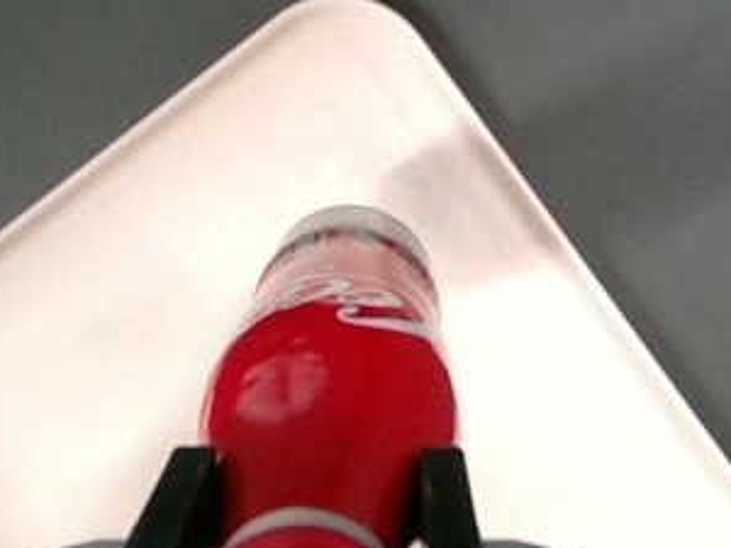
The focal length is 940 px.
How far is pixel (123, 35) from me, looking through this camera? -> Around 0.326 meters.
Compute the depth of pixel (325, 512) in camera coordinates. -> Around 0.132 meters.
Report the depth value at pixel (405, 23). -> Around 0.315 meters.
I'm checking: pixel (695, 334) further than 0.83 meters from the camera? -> No.
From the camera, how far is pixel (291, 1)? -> Around 0.319 meters.
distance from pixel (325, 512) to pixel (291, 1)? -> Around 0.227 meters.
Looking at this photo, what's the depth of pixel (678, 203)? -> Around 0.326 meters.
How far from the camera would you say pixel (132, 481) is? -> Around 0.364 meters.
